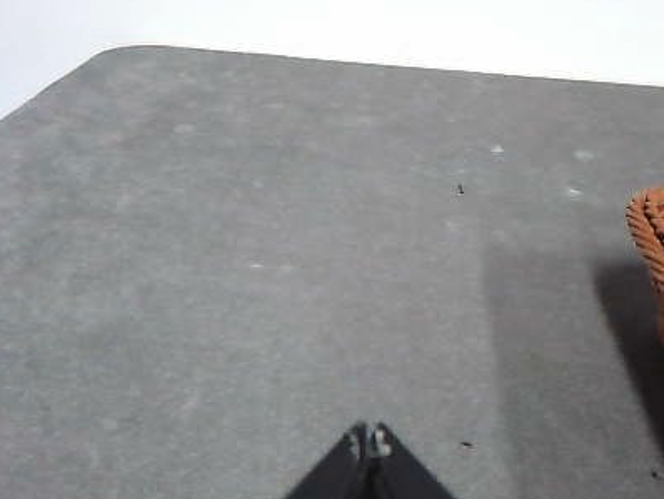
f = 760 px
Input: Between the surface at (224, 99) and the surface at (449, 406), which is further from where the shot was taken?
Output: surface at (224, 99)
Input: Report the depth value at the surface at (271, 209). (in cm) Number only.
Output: 46.8
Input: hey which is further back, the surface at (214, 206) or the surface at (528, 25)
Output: surface at (528, 25)
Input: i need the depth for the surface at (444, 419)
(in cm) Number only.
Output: 30.9
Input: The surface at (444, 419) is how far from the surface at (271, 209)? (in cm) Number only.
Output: 20.4
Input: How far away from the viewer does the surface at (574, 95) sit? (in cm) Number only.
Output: 69.2
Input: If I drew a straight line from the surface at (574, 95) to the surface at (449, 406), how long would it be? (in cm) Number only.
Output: 46.1
